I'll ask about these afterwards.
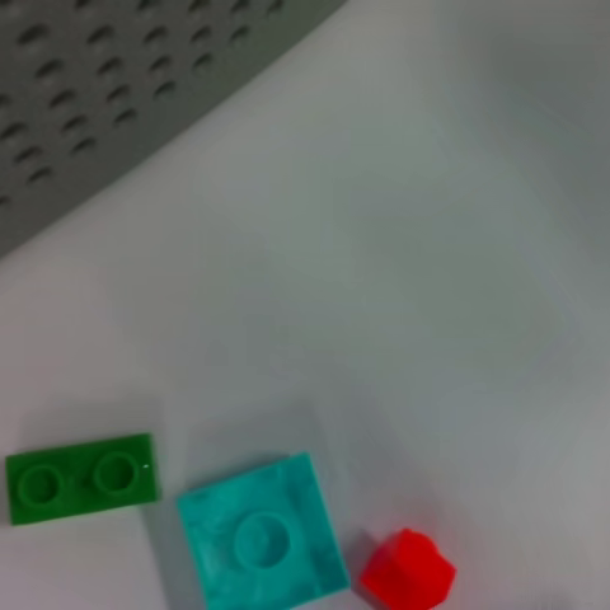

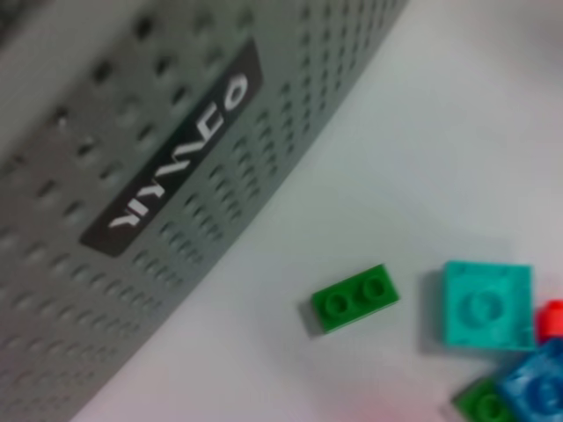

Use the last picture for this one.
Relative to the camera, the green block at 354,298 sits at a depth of 20.8 cm.
